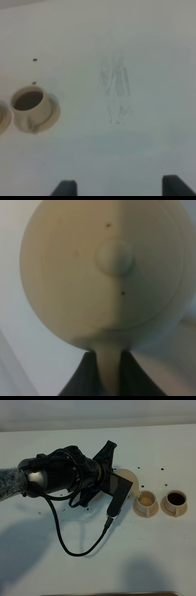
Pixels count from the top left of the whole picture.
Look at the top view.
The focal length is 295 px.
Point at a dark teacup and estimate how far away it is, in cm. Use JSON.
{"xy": [29, 102], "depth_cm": 46.7}
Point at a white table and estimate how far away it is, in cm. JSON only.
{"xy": [158, 111], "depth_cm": 45.2}
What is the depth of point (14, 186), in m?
0.403
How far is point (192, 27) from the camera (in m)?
0.570
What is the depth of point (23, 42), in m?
0.612
